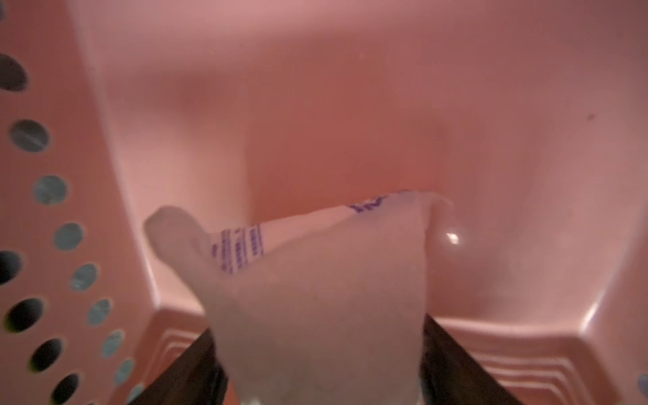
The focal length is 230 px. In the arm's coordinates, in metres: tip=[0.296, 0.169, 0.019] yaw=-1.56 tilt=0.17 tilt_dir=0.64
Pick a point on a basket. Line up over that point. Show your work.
Basket: at (490, 139)
Spot straight below the gripper: (323, 312)
Error right in the image ≈ 0.054 m
Error up in the image ≈ 0.071 m
Image right, in the arm's axes = (cos(yaw), sin(yaw)) = (cos(-1.56), sin(-1.56)) = (0.011, -1.000)
Image up, in the arm's axes = (-sin(yaw), cos(yaw)) = (1.000, 0.011)
Move = error right × image right + error up × image up = 0.054 × (0.011, -1.000) + 0.071 × (1.000, 0.011) = (0.072, -0.053) m
Goal = tip + move = (0.296, 0.169) + (0.072, -0.053) = (0.368, 0.116) m
Length of the move = √(0.072² + (-0.053)²) = 0.089 m
Lined up before moving (within 0.02 m)? 0.089 ≥ 0.02, so no
